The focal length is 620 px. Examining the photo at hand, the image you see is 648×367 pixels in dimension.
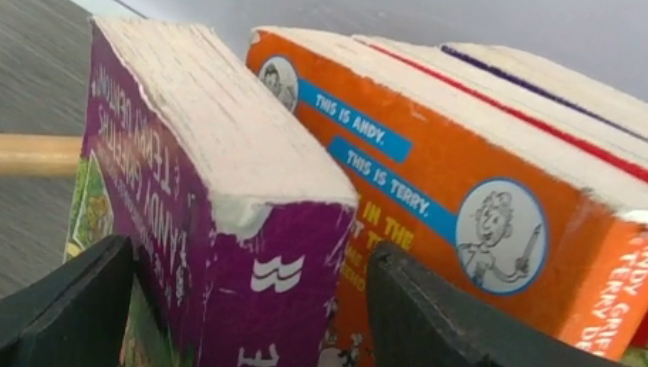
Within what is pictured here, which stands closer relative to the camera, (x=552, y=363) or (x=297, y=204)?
(x=552, y=363)

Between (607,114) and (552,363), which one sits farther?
(607,114)

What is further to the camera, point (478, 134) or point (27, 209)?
point (27, 209)

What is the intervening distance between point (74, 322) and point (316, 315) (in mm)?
42

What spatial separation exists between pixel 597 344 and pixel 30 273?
27.4 centimetres

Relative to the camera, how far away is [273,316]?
0.352 ft

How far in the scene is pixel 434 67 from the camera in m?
0.177

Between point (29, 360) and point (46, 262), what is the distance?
0.828ft

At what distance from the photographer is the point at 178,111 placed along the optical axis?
0.125 m

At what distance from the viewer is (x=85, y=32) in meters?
0.357

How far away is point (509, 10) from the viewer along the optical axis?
0.262m

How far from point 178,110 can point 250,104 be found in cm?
1.8

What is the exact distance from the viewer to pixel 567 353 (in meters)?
0.083

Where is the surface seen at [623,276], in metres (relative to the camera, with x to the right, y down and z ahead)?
(0.051, 0.016, 0.112)

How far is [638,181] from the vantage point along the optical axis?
0.395 feet

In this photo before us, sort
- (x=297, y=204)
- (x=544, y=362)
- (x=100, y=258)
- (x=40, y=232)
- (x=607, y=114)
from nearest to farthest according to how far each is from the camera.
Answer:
1. (x=544, y=362)
2. (x=297, y=204)
3. (x=100, y=258)
4. (x=607, y=114)
5. (x=40, y=232)

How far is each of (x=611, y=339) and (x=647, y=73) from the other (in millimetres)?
174

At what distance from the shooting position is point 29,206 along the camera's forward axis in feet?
1.030

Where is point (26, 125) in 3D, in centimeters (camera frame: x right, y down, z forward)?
(-16.7, -3.2, 32.8)

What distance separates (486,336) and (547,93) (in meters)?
0.097

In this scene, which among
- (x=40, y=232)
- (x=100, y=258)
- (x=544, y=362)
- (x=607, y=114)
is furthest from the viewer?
(x=40, y=232)

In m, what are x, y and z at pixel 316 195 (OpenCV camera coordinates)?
(-0.002, 0.002, 0.103)

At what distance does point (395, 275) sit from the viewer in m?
0.121
